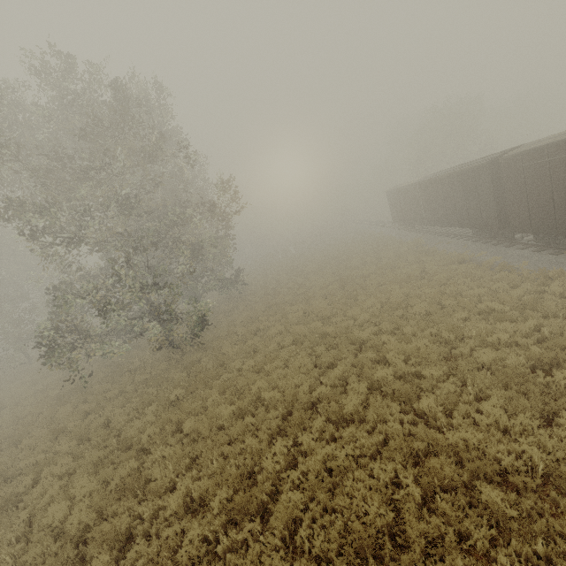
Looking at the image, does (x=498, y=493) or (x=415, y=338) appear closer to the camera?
(x=498, y=493)

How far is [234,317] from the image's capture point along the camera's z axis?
20297mm

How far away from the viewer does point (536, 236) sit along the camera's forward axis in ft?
44.7

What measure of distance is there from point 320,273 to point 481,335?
17.2 metres

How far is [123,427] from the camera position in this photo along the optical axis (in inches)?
444

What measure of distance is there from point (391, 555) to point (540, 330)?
8.26 meters

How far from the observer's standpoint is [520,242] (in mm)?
15242

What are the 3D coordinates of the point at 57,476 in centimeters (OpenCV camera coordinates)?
(-717, 613, 898)

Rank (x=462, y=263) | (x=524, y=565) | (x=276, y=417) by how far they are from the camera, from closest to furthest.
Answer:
1. (x=524, y=565)
2. (x=276, y=417)
3. (x=462, y=263)

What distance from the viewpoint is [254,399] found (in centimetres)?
998

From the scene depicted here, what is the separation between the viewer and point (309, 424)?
7.84 meters

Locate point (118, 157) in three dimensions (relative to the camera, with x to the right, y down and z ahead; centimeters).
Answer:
(-668, -507, 1146)

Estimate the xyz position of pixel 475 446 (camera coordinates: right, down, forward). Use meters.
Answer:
(3.84, 3.26, 5.65)

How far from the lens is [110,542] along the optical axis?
6.39 metres

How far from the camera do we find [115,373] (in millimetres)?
17516

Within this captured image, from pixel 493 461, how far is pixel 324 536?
3.37m

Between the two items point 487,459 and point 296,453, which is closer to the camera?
point 487,459

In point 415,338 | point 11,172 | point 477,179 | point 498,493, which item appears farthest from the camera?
point 477,179

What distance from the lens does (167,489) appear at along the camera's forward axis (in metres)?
7.64

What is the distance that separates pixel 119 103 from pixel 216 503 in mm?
15918

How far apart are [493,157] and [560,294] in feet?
26.0

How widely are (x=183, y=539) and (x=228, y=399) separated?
15.4 ft

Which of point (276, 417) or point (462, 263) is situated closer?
point (276, 417)
